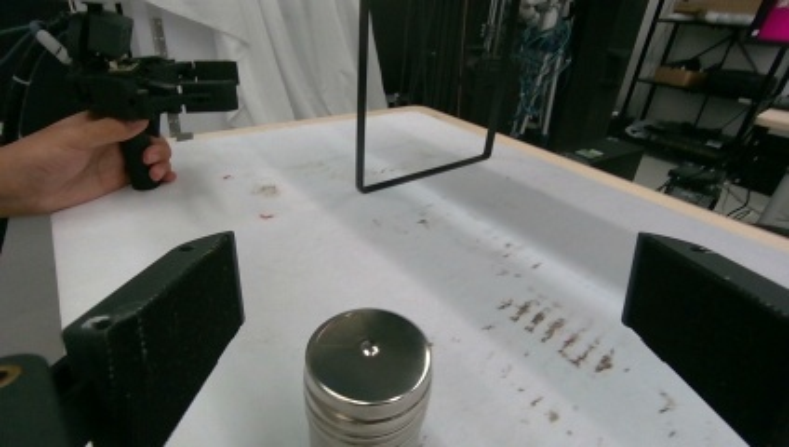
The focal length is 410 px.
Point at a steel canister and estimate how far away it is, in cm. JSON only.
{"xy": [369, 371], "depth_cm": 12.2}
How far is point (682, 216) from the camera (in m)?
0.406
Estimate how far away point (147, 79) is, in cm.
31.8
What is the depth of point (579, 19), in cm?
219.7
